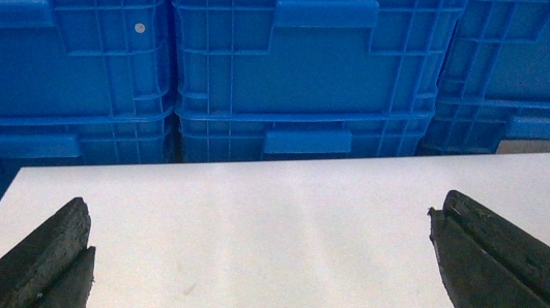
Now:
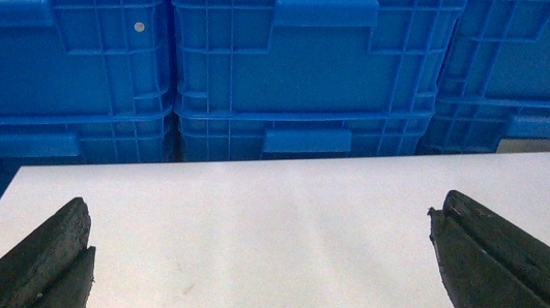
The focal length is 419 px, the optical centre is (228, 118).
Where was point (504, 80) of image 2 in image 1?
[504, 80]
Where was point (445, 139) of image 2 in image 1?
[445, 139]
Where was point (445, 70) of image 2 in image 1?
[445, 71]
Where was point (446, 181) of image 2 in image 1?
[447, 181]
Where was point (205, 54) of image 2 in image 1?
[206, 55]
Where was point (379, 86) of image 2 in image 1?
[379, 87]
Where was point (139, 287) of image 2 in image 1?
[140, 288]
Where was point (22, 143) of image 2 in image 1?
[22, 144]
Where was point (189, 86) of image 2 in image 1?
[189, 87]
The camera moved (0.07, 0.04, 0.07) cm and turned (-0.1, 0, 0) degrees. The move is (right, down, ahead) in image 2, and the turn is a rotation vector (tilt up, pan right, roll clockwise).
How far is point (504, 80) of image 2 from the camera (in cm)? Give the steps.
In image 1: (504, 80)
Lens distortion: small
Corrected for the turn = (504, 80) rotated by (0.1, 0, 0) degrees = (504, 79)
Shift in y = 79 - 80 = -1 px, too small to triangulate
Depth by eye ≈ 51.6 cm
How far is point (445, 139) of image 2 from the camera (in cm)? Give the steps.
In image 1: (445, 139)
Lens distortion: small
Corrected for the turn = (445, 139) rotated by (0.1, 0, 0) degrees = (445, 138)
Shift in y = 138 - 139 = -1 px, too small to triangulate
Depth by eye ≈ 55.9 cm
